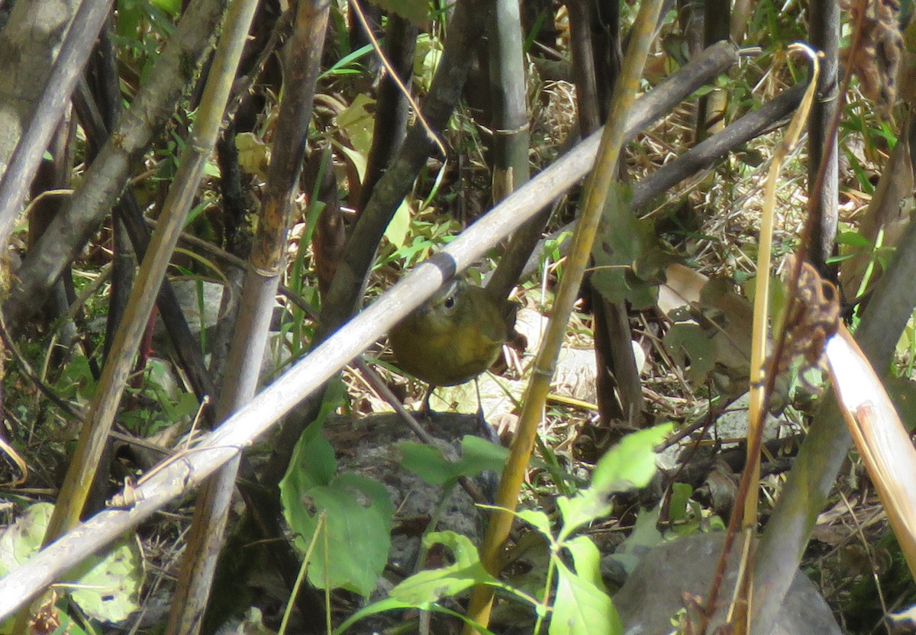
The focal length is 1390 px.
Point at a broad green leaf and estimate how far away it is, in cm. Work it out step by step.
Position in the image: (343, 517)
Edge pixels: (302, 435), (368, 593)
Span in the image = √((368 - 302)² + (593 - 435)²) = 171 px
Physical span ≈ 8.6 cm
Distance = focal length × physical span / span in the image = 1390 × 8.6 / 171 = 69.9 cm
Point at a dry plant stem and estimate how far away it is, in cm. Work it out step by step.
Position in the image: (821, 433)
Edge pixels: (766, 634), (862, 2)
Span in the image = √((862 - 766)² + (634 - 2)²) = 639 px
Physical span ≈ 27.8 cm
Distance = focal length × physical span / span in the image = 1390 × 27.8 / 639 = 60.5 cm
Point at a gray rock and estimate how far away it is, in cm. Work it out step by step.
Position in the image: (696, 578)
Edge pixels: (627, 580), (828, 607)
Span in the image = √((828 - 627)² + (607 - 580)²) = 203 px
Physical span ≈ 11.3 cm
Distance = focal length × physical span / span in the image = 1390 × 11.3 / 203 = 77.4 cm
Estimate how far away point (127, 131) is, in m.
0.66
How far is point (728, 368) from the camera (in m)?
0.94
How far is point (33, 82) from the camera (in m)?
0.62
